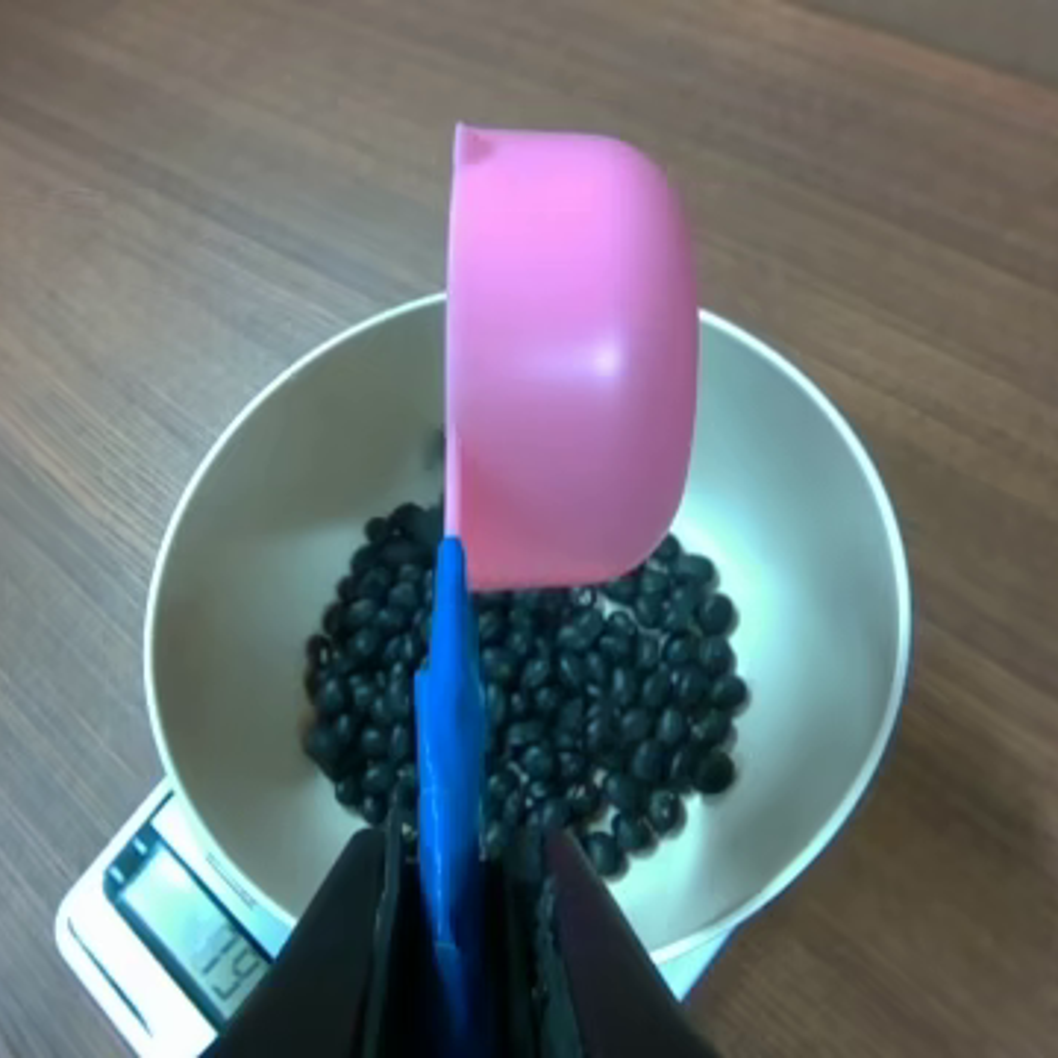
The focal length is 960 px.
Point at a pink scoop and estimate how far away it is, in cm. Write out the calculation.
Position in the image: (574, 324)
Edge pixels: (448, 358), (697, 358)
Apparent size = 697 - 448 = 249 px
Actual size ≈ 3.4 cm
Distance = focal length * actual size / apparent size = 960 * 3.4 / 249 = 13.1 cm
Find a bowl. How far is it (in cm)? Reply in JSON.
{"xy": [324, 454], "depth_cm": 26.3}
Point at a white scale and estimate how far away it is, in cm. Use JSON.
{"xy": [168, 941], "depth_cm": 27.0}
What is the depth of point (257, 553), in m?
0.255
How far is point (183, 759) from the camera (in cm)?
20.8
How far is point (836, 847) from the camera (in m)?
0.265
